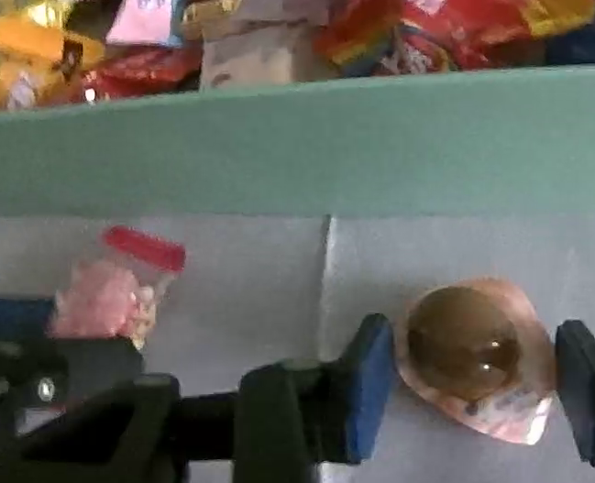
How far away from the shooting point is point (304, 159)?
0.625 ft

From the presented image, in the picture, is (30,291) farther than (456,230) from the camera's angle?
Yes

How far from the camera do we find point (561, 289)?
0.175 metres

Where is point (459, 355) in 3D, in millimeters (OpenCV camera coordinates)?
(34, 24, 140)

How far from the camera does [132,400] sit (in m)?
0.092

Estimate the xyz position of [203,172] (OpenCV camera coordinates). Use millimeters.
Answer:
(-29, -20, 208)

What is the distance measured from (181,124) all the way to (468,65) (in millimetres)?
87

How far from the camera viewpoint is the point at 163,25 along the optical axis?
275 millimetres

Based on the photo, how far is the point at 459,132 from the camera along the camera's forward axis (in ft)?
0.546

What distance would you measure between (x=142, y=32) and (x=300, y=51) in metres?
0.080

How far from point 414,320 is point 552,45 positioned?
0.359ft

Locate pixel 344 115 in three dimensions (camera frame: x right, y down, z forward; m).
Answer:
(0.011, -0.032, 0.170)

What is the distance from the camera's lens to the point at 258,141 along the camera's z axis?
187 mm

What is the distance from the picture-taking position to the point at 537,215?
0.189 m

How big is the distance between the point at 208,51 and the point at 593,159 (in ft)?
0.497

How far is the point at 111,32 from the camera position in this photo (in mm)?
277

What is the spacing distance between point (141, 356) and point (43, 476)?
0.133 meters

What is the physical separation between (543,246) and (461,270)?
0.080 feet

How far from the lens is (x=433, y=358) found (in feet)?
0.473
